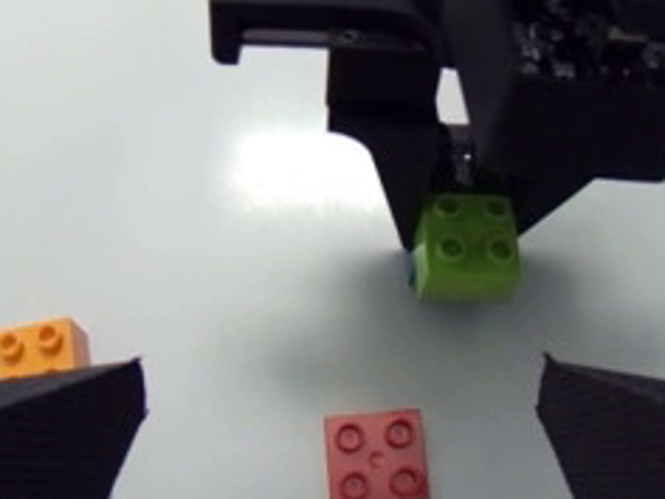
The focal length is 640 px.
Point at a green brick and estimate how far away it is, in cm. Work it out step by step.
Pixel: (463, 257)
Edges: (466, 195), (466, 300)
Apparent span = 300 - 195 = 105 px
Actual span ≈ 3.4 cm
Distance from the camera = focal length * actual span / apparent span = 640 * 3.4 / 105 = 20.7 cm
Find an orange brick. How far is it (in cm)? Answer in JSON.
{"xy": [38, 348], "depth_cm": 20.7}
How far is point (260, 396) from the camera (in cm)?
22.0
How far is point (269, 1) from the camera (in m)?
0.159
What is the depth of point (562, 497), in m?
0.201
